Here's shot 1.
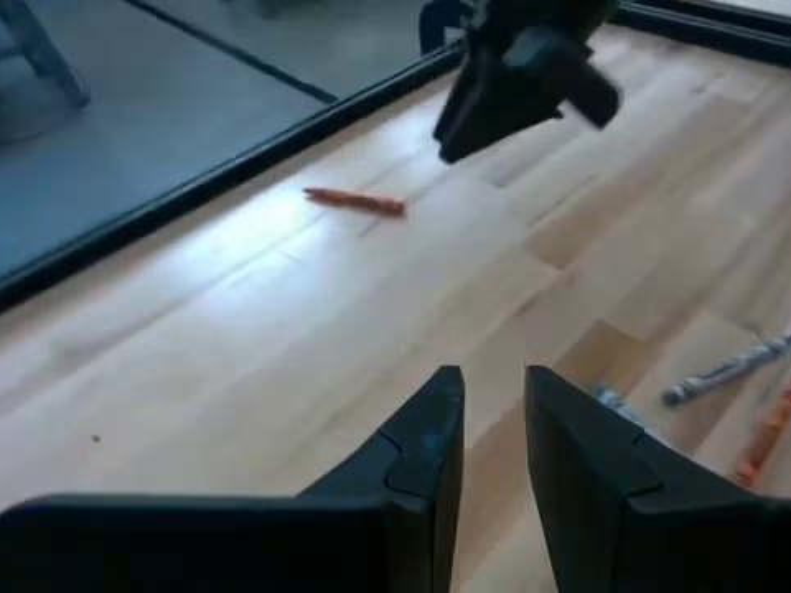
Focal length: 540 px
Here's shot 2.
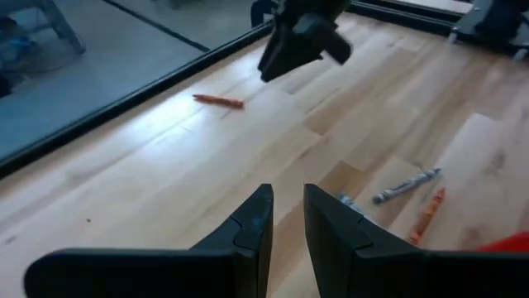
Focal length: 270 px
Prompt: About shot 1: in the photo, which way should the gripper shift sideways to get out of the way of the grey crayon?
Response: Left.

